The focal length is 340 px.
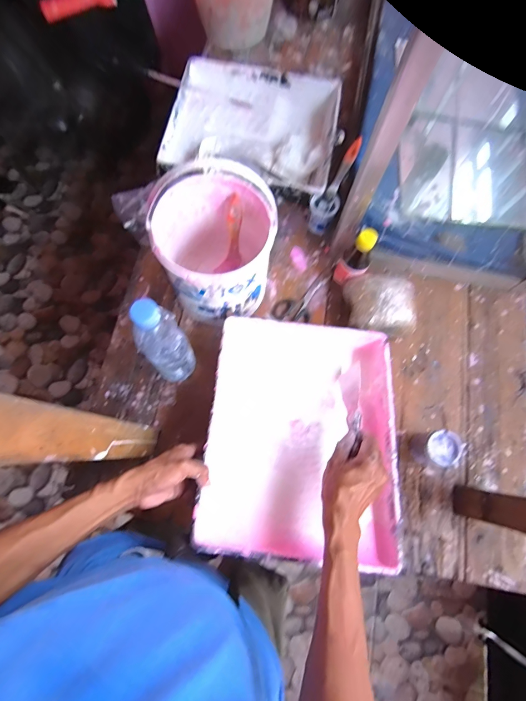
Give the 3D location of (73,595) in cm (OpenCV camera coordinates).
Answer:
(-15.7, 20.4, 27.8)

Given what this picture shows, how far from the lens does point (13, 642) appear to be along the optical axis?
21.6 cm

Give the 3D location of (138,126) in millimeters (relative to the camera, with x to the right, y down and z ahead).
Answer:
(-582, -1043, 1610)

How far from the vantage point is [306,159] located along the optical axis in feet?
2.439

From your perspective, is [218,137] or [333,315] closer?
[333,315]

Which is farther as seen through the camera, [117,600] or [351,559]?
[351,559]

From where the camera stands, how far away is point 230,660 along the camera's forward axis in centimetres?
29.7

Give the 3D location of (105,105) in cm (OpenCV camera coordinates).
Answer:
(-66.9, -103.6, 146.0)

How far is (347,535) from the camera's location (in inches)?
15.52

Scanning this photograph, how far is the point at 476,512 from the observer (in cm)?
53.8

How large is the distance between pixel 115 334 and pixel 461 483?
68.3 centimetres

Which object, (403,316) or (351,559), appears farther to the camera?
(403,316)

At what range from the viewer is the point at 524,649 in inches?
40.63

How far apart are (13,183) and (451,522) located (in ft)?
7.028

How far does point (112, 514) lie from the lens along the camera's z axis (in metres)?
0.406

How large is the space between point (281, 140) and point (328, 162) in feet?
0.489

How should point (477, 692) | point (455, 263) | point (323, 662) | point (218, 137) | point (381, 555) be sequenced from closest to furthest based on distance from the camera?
point (323, 662) < point (381, 555) < point (455, 263) < point (218, 137) < point (477, 692)

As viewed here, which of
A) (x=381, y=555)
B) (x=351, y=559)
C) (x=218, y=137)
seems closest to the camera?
(x=351, y=559)

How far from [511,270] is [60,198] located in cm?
189.9

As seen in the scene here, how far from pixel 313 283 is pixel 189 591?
557mm

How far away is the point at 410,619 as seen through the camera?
3.878 feet

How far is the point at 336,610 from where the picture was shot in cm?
34.6

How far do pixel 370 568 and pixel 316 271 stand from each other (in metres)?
0.527
